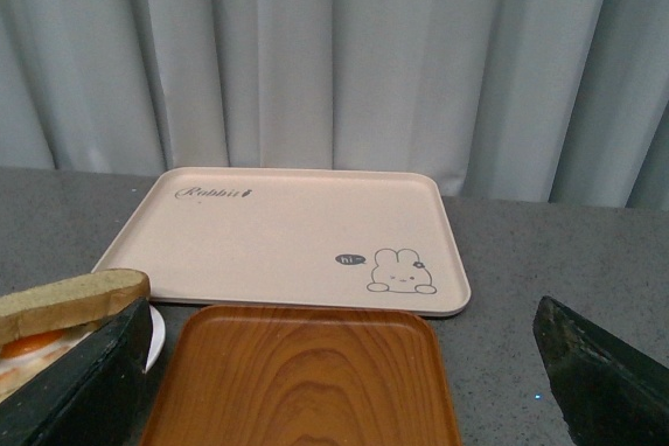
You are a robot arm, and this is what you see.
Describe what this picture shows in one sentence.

A pale tray with a rabbit drawing and a brown wood-grain tray sit on a dark grey speckled surface in front of a grey curtain, with a plate of sandwich-like food at the left and dark gripper fingers at both sides.

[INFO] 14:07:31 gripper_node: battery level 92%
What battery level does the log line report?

92%

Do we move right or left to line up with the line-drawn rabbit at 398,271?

right

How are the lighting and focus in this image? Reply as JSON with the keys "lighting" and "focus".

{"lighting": "soft and fairly even", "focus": "mostly sharp"}

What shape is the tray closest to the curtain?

Rectangular with rounded corners

